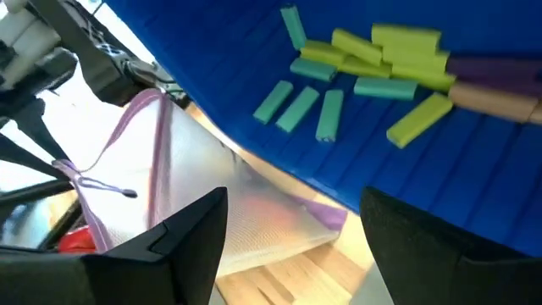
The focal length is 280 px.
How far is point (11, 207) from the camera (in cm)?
41.5
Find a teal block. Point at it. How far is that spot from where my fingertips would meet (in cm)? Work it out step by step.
Where the fingertips would meet: pixel (297, 200), depth ≈ 10.9 cm
Teal block: pixel (296, 111), depth ≈ 39.4 cm
Forward = object depth - fingertip depth = 39.4 - 10.9 = 28.5 cm
Right of the fingertips ≈ 2.6 cm
Down from the fingertips ≈ -7.9 cm
Straight-line distance = √(forward² + right² + down²) = √(28.5² + 2.6² + (-7.9)²) = 29.7 cm
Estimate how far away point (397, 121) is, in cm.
33.4
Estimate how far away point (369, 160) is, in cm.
33.0
